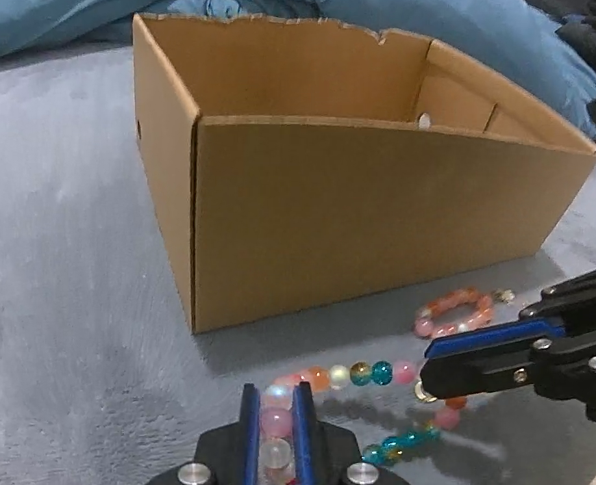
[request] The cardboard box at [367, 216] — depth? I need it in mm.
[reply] 186 mm
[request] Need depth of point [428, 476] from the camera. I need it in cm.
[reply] 16 cm
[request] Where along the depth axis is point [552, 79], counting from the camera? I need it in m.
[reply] 0.48 m
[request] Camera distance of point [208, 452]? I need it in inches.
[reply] 3 in
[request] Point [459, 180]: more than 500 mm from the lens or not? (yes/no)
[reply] no
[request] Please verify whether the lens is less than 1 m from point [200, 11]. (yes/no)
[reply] yes
